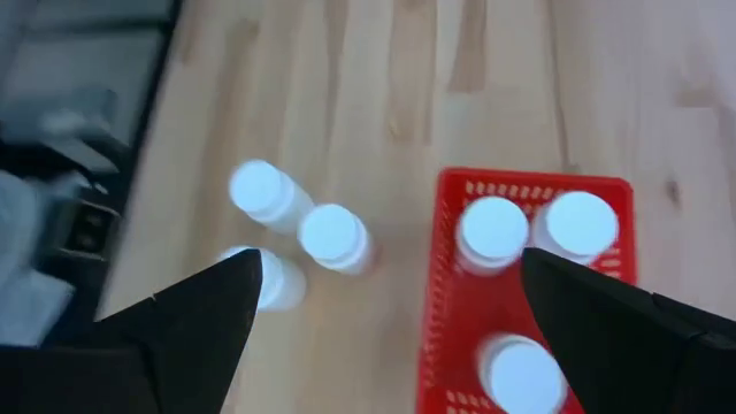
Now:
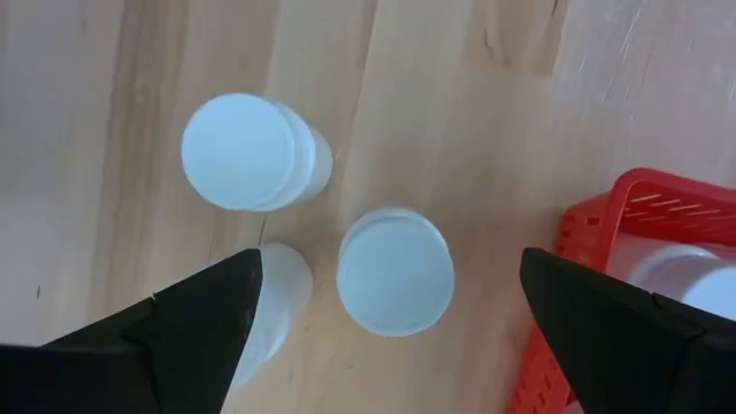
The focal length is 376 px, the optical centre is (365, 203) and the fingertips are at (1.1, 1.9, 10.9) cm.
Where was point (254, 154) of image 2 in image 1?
[263, 186]
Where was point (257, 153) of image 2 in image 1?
[264, 185]
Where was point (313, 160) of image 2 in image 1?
[293, 193]
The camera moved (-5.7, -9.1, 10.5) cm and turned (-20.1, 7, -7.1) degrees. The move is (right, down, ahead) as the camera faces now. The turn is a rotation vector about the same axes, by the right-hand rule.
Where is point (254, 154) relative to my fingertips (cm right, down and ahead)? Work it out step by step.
In image 1: (263, 186)
Lens distortion: small
With the camera's turn undone = (263, 186) rotated by (20.1, -7, 7.1) degrees = (212, 24)
Parallax in y = 24 - 154 = -130 px
Pixels from centre = 24 - 203 = -179 px
Depth = (focal length × move down - pixels from centre × move ahead) / parallax = (376 × (-9.1) - (-179) × 10.5) / (-130) = (-3421.6 - (-1879.5)) / (-130) = -1542.1 / (-130) = 11.9 cm
Right of the camera = (x - centre x) × depth / focal length = (254 - 365) × 11.9 / 376 = -3.5 cm
Down from the camera = (y - centre y) × depth / focal length = (154 - 203) × 11.9 / 376 = -1.6 cm
From the fingertips = (right, down, depth) - fingertips = (-3.5, -1.6, 11.9) - (1.1, 1.9, 10.9) = (-4.6, -3.5, 1.0) cm
Would the fingertips close on that exact spot? no
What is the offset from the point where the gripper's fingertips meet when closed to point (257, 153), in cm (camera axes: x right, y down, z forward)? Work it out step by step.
In image 1: (264, 185)
Lens distortion: small
With the camera's turn undone = (264, 185) rotated by (20.1, -7, 7.1) degrees = (213, 23)
Parallax in y = 23 - 153 = -130 px
Pixels from centre = 23 - 203 = -180 px
Depth = (focal length × move down - pixels from centre × move ahead) / parallax = (376 × (-9.1) - (-180) × 10.5) / (-130) = (-3421.6 - (-1890)) / (-130) = -1531.6 / (-130) = 11.8 cm
Right of the camera = (x - centre x) × depth / focal length = (257 - 365) × 11.8 / 376 = -3.4 cm
Down from the camera = (y - centre y) × depth / focal length = (153 - 203) × 11.8 / 376 = -1.6 cm
From the fingertips = (right, down, depth) - fingertips = (-3.4, -1.6, 11.8) - (1.1, 1.9, 10.9) = (-4.5, -3.5, 0.9) cm
Would the fingertips close on that exact spot? no
